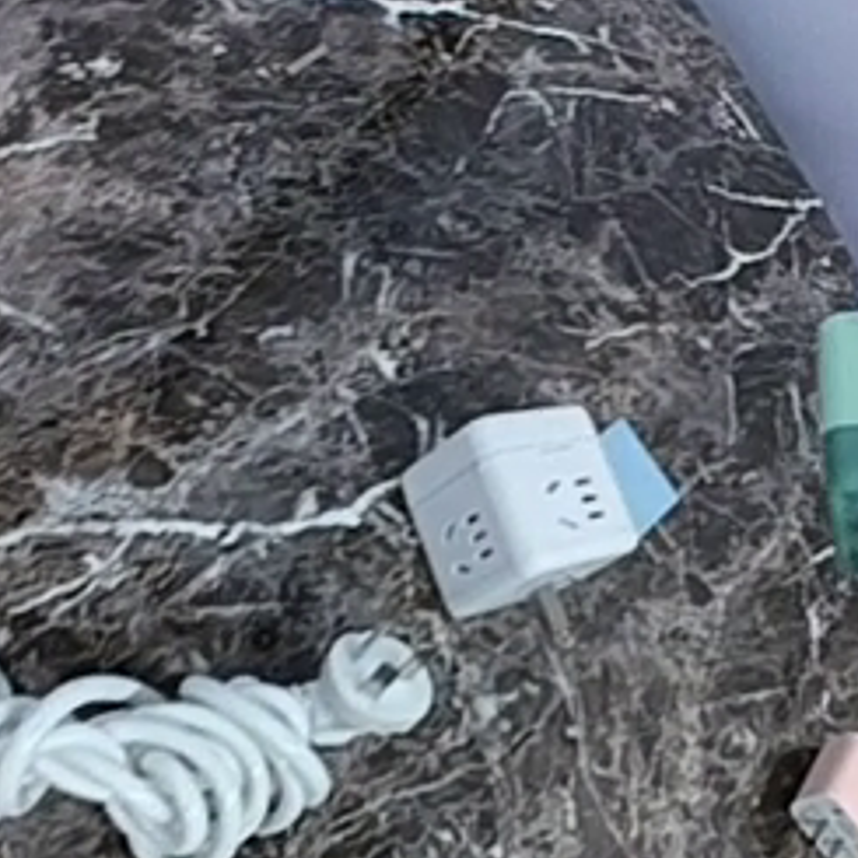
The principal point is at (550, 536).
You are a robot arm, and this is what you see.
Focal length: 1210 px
Prompt: How many inches is the white cube adapter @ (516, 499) from the camera along each axis? The axes are x right, y down, z forward; give signed x, y, z.
Response: (-0.5, -0.5, 15.7)

